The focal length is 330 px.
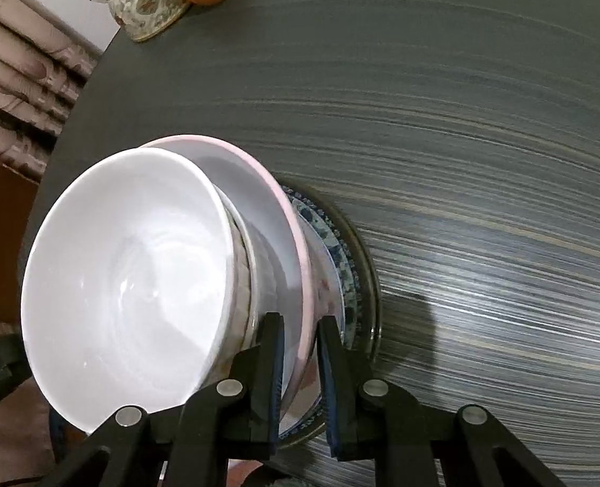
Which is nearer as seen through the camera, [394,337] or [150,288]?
[150,288]

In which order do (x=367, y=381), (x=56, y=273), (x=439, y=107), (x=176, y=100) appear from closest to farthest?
(x=367, y=381)
(x=56, y=273)
(x=439, y=107)
(x=176, y=100)

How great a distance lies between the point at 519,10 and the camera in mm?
206

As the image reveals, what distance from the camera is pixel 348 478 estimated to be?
0.176m

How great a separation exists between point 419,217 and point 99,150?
366 mm

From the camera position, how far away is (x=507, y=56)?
0.204 m

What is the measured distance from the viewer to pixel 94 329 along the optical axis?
0.451 ft

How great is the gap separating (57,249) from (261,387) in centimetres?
12.4

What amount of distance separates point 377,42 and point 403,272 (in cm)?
20.2

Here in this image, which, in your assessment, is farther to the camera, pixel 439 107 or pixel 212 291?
pixel 439 107

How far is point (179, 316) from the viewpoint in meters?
0.141

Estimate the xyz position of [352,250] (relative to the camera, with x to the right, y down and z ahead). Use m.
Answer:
(0.030, 0.004, 0.188)

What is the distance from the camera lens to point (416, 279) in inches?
7.69

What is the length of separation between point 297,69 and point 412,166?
14.1cm

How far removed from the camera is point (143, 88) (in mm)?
339

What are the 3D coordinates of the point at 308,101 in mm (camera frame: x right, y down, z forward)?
(7, -117, 252)

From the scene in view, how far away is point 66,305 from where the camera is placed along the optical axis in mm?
131

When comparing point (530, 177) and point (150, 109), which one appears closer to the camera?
point (530, 177)

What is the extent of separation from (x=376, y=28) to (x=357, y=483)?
0.370 meters

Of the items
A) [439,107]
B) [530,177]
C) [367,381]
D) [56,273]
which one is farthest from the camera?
[439,107]

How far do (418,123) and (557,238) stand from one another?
5.12 inches

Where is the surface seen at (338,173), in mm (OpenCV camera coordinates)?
(28, -50, 228)

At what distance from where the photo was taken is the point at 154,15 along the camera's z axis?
1.110 ft
